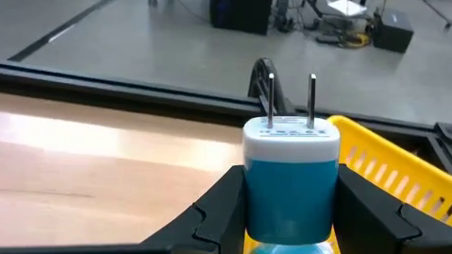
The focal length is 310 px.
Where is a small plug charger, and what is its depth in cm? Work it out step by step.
Location: (291, 143)
Endpoints: (244, 159), (338, 159)
Apparent size = 338 - 244 = 94 px
Actual size: about 2.8 cm
Distance from the camera = focal length * actual size / apparent size = 310 * 2.8 / 94 = 9.2 cm
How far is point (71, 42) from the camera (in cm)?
203.2
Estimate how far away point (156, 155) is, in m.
0.23
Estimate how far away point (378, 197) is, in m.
0.08
